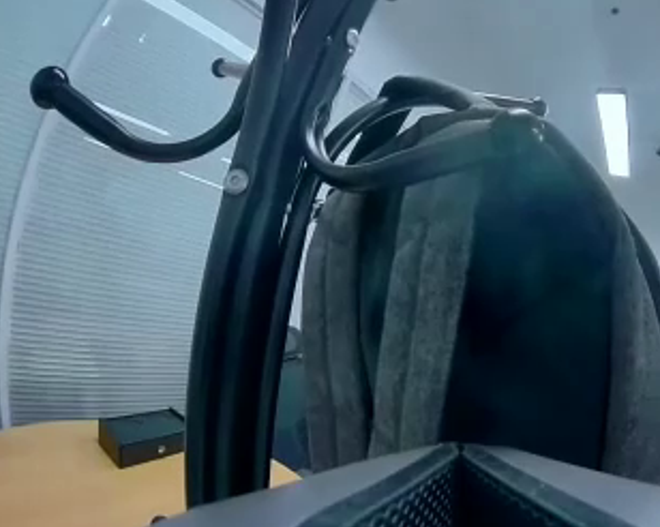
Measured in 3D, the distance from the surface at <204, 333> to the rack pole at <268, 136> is 93 millimetres.
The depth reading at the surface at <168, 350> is 1237 millimetres.
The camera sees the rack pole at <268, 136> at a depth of 154 millimetres.
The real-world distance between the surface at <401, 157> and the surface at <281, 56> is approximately 78 millimetres.
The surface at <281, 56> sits 145 millimetres from the camera.
